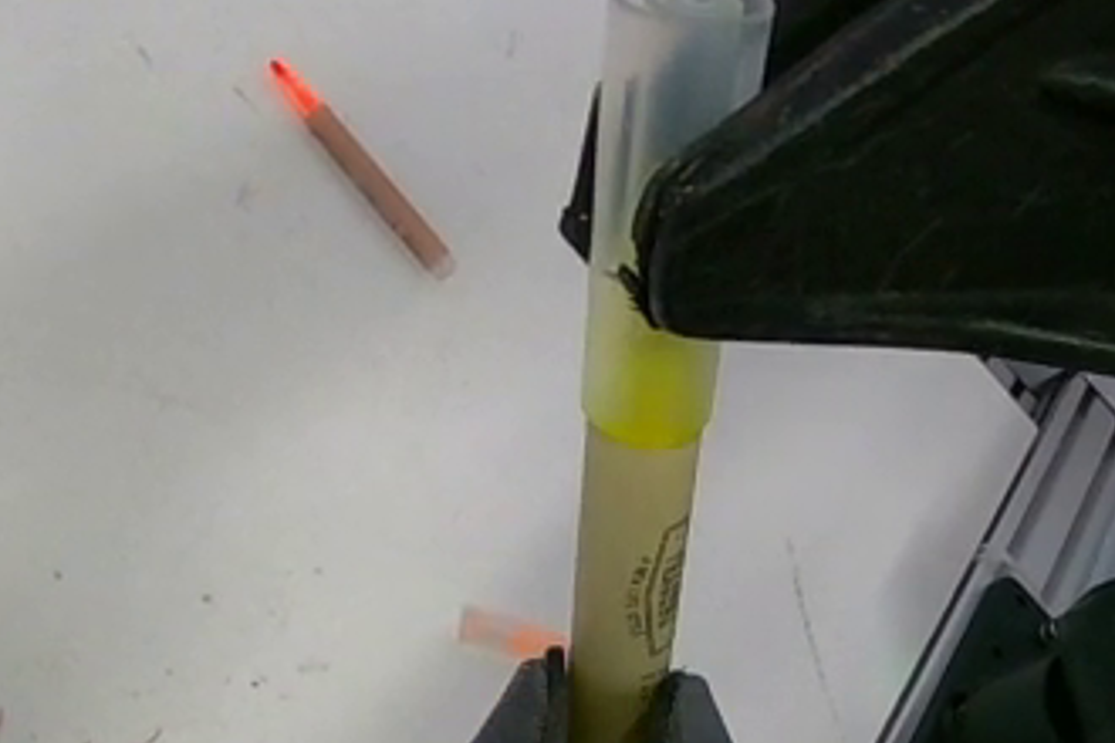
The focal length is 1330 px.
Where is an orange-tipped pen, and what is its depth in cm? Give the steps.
Location: (319, 116)
Edges: (272, 62), (447, 272)
Size in pixels = sqrt((447 - 272)**2 + (272 - 62)**2) = 273 px
Actual size ~ 10.8 cm
Distance = focal length * actual size / size in pixels = 1330 * 10.8 / 273 = 52.6 cm
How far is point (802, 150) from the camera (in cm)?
10.2
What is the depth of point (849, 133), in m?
0.10
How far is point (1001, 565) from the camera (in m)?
0.68
